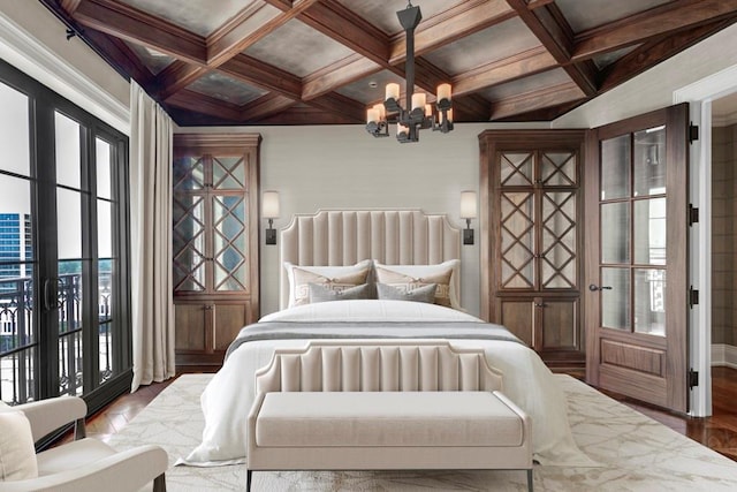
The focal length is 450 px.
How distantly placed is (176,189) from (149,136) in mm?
818

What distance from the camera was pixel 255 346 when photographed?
2596 millimetres

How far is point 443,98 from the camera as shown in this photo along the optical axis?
9.25 feet

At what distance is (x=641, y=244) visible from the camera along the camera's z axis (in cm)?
370

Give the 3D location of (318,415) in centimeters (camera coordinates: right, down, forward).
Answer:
(-23, 78, 206)

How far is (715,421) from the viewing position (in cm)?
321

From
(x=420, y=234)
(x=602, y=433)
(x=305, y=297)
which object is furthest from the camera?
(x=420, y=234)

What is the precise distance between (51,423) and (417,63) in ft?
11.2

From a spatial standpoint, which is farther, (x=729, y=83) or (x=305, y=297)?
(x=305, y=297)

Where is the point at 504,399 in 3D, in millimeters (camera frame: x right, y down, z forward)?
(687, 771, 2250)

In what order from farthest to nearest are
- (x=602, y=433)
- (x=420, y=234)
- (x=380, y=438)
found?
(x=420, y=234)
(x=602, y=433)
(x=380, y=438)

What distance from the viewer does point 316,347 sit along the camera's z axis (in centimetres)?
250

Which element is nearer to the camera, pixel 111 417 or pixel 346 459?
pixel 346 459

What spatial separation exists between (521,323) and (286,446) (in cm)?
322

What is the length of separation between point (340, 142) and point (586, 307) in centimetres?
303

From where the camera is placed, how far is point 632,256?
3766mm

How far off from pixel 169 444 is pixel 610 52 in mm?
4269

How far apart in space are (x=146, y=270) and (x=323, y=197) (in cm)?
192

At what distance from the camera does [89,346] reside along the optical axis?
3475 mm

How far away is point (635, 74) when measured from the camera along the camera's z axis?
12.6ft

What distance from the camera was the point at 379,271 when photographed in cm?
428

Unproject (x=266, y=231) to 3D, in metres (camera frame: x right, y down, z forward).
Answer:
(-1.10, -0.16, 4.84)

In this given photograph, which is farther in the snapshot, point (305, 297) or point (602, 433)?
point (305, 297)
